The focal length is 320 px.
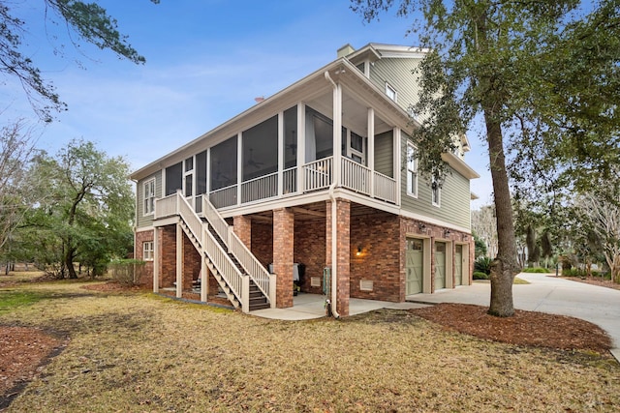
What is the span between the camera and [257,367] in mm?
4520

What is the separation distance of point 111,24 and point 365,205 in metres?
6.95

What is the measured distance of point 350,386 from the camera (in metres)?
3.88

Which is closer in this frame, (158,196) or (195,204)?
(195,204)

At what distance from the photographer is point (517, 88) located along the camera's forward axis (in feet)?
19.0

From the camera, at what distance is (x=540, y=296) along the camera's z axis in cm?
1188

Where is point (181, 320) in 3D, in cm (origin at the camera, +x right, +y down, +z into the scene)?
(-312, 278, 768)

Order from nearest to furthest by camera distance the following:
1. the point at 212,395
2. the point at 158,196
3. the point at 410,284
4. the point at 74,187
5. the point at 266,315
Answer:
the point at 212,395, the point at 266,315, the point at 410,284, the point at 158,196, the point at 74,187

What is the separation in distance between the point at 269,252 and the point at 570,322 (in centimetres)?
999

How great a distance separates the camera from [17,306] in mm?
9789

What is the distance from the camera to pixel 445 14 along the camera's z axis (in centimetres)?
655

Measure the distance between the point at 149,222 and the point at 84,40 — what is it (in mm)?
13289

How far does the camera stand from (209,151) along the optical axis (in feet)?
41.4

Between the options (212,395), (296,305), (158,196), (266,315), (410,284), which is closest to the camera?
(212,395)

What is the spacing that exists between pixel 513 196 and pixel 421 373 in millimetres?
6352

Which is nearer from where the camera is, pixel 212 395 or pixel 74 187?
pixel 212 395

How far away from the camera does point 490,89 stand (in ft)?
20.6

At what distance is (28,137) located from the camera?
9391 mm

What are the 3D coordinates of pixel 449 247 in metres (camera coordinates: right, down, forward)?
(6.57, 1.92, 14.94)

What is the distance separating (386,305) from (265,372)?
6284 millimetres

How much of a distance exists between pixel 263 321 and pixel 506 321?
217 inches

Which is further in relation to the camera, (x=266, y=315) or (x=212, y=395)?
(x=266, y=315)

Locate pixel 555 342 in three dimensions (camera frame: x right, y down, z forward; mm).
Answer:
(4486, 2495, 5773)
